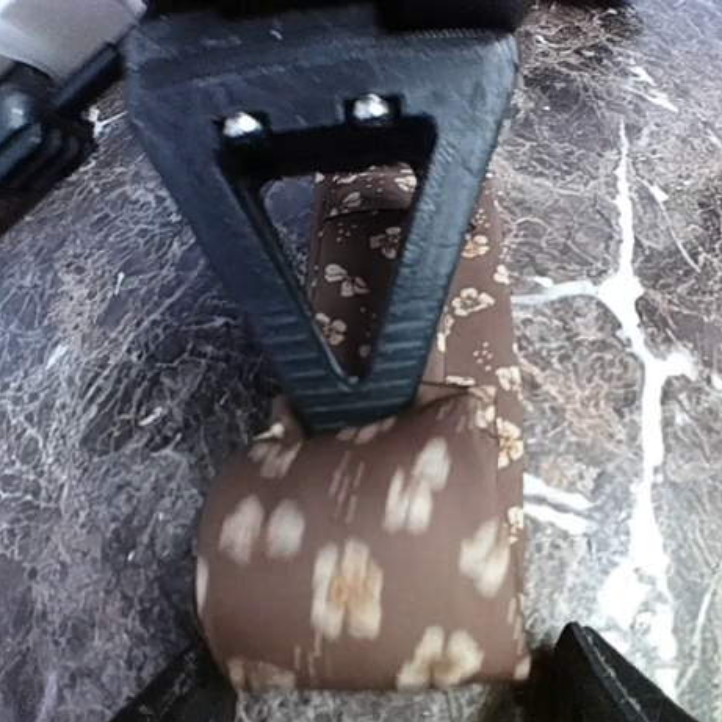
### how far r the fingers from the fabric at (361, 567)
about 3.3 cm

